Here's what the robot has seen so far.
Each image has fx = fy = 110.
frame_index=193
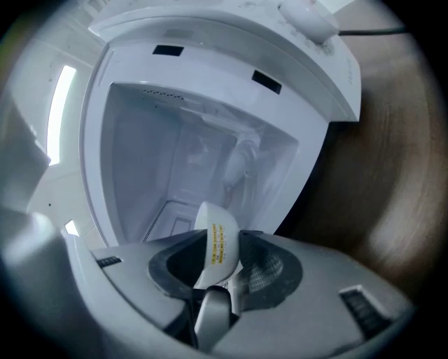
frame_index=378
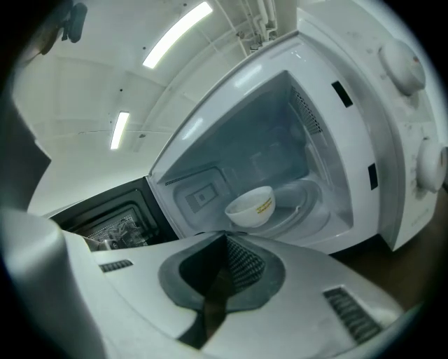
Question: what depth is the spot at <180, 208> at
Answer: 23.7 centimeters

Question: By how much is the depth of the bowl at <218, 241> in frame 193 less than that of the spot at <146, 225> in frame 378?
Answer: 8.7 centimeters

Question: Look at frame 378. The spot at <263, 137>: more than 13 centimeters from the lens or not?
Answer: yes

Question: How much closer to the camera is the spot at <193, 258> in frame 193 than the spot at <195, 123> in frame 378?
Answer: 4.8 centimeters

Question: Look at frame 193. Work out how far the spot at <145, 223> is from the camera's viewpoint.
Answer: 21.3 centimeters

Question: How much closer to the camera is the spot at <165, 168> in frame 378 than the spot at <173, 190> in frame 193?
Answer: 19.1 centimeters

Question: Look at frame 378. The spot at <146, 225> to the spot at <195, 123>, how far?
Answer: 22.0 centimeters

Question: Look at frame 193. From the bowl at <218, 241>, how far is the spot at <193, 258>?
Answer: 2.9 centimeters

